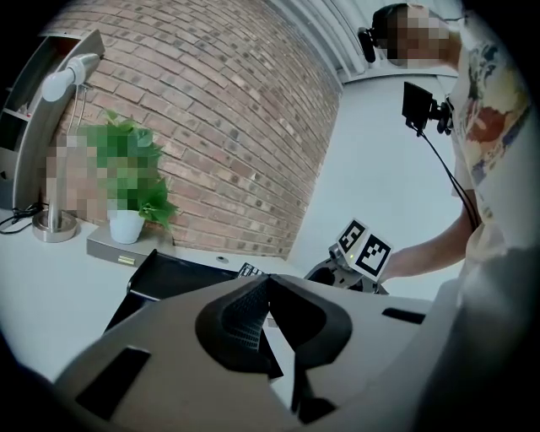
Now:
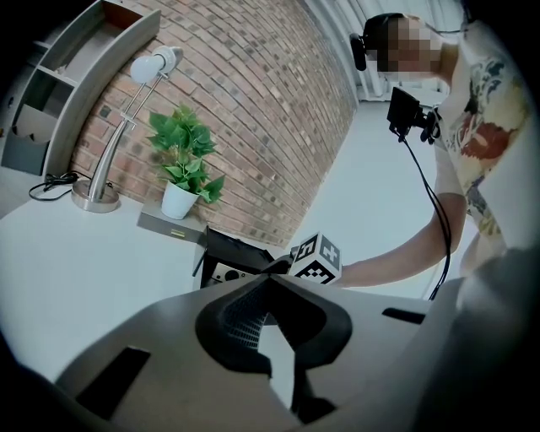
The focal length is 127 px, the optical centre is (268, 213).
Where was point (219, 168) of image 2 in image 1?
[180, 175]
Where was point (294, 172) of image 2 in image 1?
[280, 167]
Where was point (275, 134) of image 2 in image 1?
[246, 126]
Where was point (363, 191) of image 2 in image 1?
[366, 178]
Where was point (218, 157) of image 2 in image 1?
[177, 163]
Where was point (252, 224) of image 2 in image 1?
[238, 237]
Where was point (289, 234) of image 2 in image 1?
[289, 240]
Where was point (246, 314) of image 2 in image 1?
on the gripper
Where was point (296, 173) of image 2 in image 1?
[283, 168]
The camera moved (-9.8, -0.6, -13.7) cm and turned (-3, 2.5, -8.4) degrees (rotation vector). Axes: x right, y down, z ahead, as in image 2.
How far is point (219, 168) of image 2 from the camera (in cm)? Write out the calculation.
Same point in image 1: (180, 175)
Lens distortion: too large to triangulate
Estimated depth: about 51.6 cm
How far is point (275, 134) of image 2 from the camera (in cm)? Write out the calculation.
Same point in image 1: (246, 126)
Lens distortion: too large to triangulate
Estimated depth: about 61.5 cm
